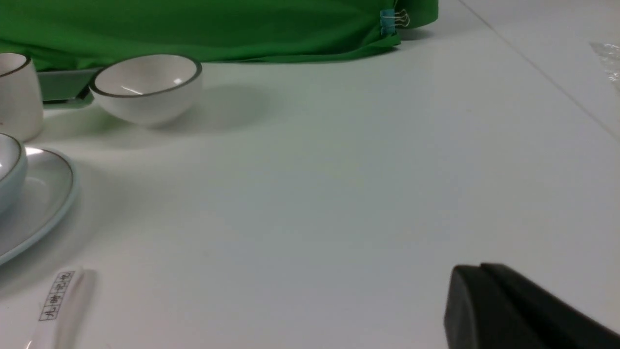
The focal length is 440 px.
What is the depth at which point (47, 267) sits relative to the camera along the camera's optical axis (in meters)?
0.323

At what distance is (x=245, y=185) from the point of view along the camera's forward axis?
1.295 ft

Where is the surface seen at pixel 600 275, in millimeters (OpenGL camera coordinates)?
(194, -67, -292)

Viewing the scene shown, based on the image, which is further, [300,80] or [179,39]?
[179,39]

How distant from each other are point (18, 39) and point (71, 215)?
14.50 inches

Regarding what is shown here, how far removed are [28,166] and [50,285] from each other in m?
0.152

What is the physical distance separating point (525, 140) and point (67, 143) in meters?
0.463

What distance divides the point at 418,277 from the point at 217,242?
0.149 m

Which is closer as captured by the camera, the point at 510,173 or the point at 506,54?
the point at 510,173

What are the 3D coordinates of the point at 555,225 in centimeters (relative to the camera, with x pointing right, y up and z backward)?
(18.7, -3.9, -33.4)

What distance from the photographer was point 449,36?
680mm

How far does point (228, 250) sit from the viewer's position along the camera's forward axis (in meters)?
0.329

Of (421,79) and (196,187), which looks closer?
(196,187)

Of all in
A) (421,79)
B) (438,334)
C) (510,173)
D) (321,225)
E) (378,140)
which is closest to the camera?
(438,334)

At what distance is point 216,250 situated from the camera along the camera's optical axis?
32.9 centimetres

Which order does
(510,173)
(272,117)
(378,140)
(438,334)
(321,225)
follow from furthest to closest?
1. (272,117)
2. (378,140)
3. (510,173)
4. (321,225)
5. (438,334)

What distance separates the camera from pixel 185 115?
509 millimetres

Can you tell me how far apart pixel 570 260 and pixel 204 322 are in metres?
0.251

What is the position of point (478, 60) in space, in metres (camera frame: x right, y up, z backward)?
(0.227, 0.154, -0.599)

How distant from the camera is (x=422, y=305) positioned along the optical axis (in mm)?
280

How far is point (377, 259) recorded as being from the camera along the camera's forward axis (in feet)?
1.031

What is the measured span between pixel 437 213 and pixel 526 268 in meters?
0.076

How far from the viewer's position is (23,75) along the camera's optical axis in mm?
434
